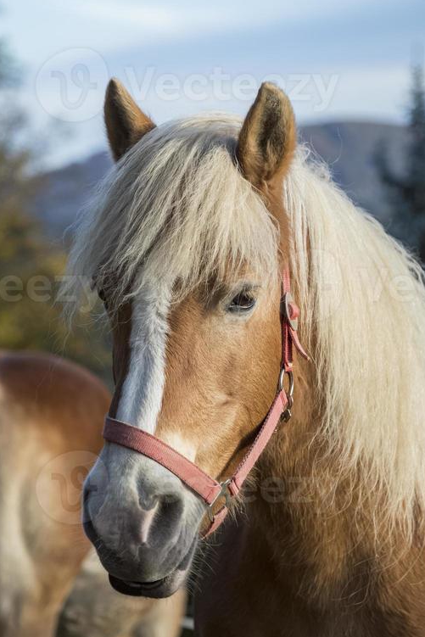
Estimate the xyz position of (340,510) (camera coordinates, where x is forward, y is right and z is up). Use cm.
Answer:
(220, 37, -55)

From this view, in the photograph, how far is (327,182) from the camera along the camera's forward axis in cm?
238

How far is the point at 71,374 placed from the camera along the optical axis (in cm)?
468

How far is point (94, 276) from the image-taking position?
209 cm

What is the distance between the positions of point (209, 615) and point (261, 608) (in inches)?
9.1

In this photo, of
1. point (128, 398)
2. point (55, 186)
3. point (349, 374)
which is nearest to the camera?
point (128, 398)

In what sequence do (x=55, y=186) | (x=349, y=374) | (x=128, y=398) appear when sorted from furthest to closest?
(x=55, y=186)
(x=349, y=374)
(x=128, y=398)

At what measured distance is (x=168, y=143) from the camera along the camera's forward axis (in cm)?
209

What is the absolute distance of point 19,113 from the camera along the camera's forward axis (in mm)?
17030

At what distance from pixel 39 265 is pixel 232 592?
48.3 feet

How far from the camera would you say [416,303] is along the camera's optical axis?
7.71ft

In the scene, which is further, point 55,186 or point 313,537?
point 55,186

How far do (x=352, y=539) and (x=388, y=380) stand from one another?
0.46 m

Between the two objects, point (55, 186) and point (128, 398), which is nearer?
point (128, 398)

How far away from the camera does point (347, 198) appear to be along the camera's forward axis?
7.82 ft

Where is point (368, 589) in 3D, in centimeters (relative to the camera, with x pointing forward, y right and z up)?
(215, 44, -76)

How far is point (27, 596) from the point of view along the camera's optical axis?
4.11 metres

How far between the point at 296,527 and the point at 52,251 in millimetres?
15734

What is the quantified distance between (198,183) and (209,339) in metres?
0.41

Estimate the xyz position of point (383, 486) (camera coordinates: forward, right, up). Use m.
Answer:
(2.20, 0.49, -0.48)

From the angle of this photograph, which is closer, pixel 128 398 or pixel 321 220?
pixel 128 398

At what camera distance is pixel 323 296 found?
7.02 feet

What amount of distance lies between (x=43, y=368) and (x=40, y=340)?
37.2 feet
